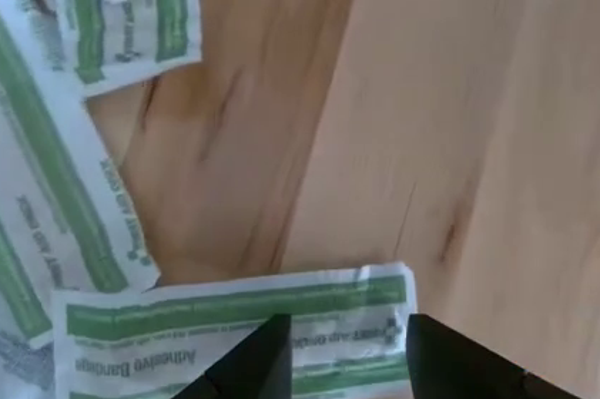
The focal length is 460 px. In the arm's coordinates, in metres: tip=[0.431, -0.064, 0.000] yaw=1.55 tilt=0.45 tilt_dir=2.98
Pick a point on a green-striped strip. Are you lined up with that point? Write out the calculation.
Green-striped strip: pixel (101, 324)
Where the gripper would land: (352, 329)
Gap right in the image ≈ -0.060 m
Gap up in the image ≈ 0.002 m
Image right, in the arm's axes = (cos(yaw), sin(yaw)) = (cos(1.55), sin(1.55)) = (0.021, 1.000)
Image up, in the arm's axes = (-sin(yaw), cos(yaw)) = (-1.000, 0.021)
Move = gap right × image right + gap up × image up = -0.060 × (0.021, 1.000) + 0.002 × (-1.000, 0.021) = (-0.003, -0.060) m
New position = tip + move = (0.431, -0.064) + (-0.003, -0.060) = (0.428, -0.124) m
Distance to move = √((-0.003)² + (-0.060)²) = 0.060 m
Lined up (within 0.02 m)? 0.060 ≥ 0.02, so no
